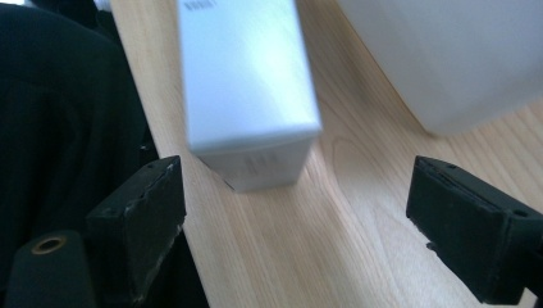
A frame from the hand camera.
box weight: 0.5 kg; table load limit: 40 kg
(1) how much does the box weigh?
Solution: 0.5 kg
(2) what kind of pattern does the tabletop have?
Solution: it has a light wood grain with wavy lines running along it.
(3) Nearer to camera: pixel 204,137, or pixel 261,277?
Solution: Pixel 204,137
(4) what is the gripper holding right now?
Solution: nothing
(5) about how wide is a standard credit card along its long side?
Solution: a standard credit card is about 8.6 cm along its long side.
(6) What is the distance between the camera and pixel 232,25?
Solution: About 8.6 centimeters
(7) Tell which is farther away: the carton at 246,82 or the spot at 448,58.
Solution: The spot at 448,58
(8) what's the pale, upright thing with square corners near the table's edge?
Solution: a small box
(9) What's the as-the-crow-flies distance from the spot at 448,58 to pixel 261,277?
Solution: About 13.6 centimeters
